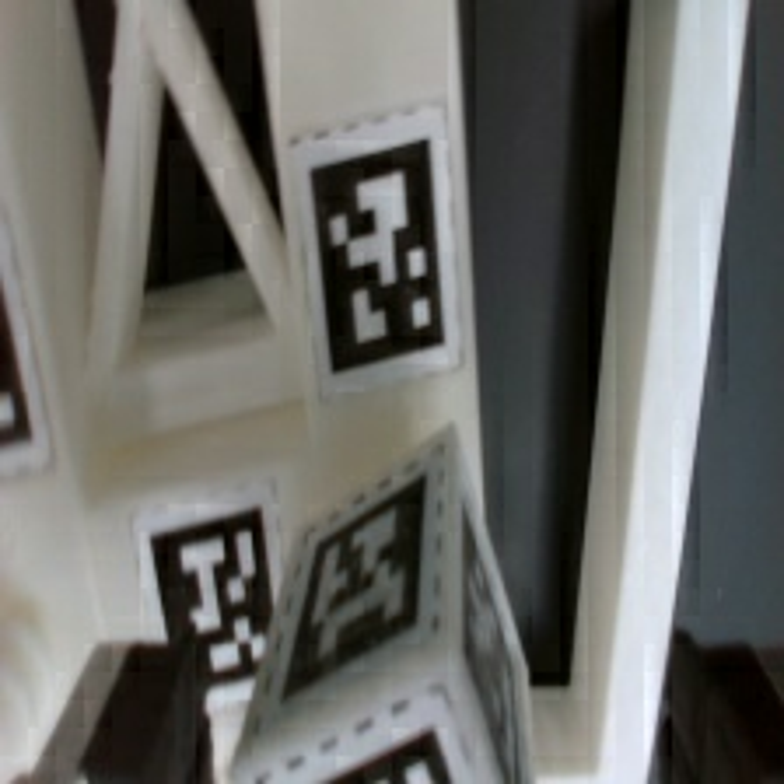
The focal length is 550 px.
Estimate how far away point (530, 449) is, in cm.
21.3
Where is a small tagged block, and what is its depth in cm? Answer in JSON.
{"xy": [397, 656], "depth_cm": 6.8}
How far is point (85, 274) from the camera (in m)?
0.106
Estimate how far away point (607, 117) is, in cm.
19.2
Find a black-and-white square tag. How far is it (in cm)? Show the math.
Position in the image: (372, 197)
Endpoints: (309, 258), (452, 244)
Size in pixels = sqrt((452 - 309)**2 + (258 - 244)**2) = 144 px
Physical size ~ 2.5 cm
Depth = focal length * physical size / size in pixels = 550 * 2.5 / 144 = 9.5 cm
